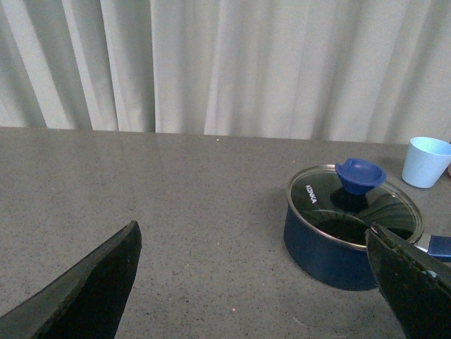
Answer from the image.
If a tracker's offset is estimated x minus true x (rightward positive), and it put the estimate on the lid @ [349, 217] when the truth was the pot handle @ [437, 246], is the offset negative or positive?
negative

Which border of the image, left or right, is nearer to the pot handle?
right

